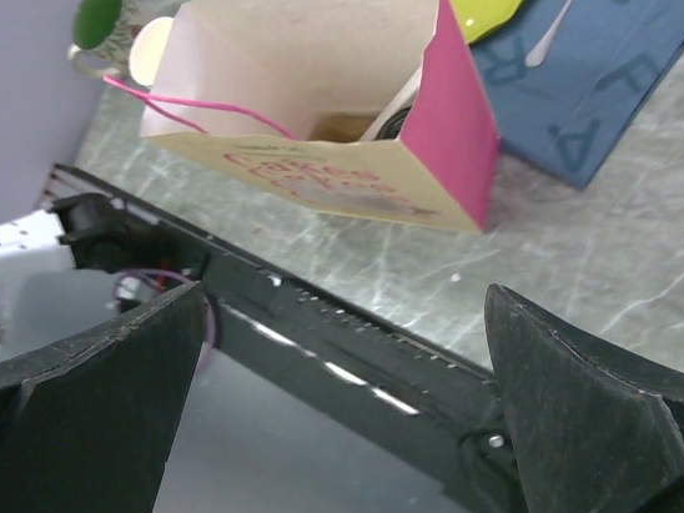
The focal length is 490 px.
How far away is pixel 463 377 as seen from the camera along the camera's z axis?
1.661 feet

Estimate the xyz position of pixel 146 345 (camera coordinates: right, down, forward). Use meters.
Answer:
(-0.044, 0.020, 0.113)

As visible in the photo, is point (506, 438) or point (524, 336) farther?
point (506, 438)

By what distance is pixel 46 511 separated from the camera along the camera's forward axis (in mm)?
81

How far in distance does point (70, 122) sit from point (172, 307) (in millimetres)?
866

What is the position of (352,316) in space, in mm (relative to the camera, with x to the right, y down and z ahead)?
(13, 69, 572)

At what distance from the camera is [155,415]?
0.388ft

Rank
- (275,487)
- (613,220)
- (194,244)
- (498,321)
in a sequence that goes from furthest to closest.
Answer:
1. (194,244)
2. (275,487)
3. (613,220)
4. (498,321)

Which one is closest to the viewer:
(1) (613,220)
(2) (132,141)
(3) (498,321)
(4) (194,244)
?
(3) (498,321)

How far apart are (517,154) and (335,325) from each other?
279 mm

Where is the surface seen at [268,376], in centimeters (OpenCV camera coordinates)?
(-8.8, 14.6, 60.6)

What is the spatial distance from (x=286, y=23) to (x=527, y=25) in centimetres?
28.8

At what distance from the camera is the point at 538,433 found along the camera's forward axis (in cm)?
10.5

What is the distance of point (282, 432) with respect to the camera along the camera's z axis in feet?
1.93

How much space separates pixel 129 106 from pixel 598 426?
0.86m

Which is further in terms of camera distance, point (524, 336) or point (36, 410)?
point (524, 336)

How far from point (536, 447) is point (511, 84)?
494 mm

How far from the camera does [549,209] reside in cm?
49.2

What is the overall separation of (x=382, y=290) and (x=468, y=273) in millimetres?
100

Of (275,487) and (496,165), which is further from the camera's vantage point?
(275,487)

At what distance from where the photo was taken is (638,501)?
6.8 centimetres

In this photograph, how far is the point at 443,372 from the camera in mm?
516

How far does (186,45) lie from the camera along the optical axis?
386 millimetres
